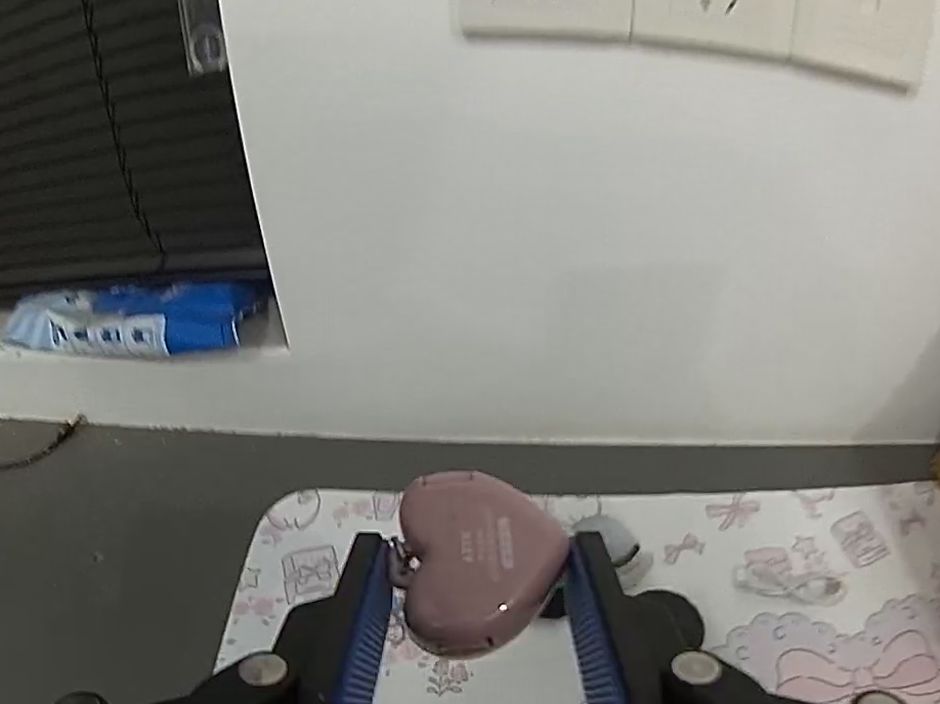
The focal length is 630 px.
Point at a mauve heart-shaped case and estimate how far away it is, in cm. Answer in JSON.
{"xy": [489, 553], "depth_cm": 11.3}
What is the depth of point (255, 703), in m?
0.07
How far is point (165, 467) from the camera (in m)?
0.46
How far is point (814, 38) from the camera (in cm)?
25.5
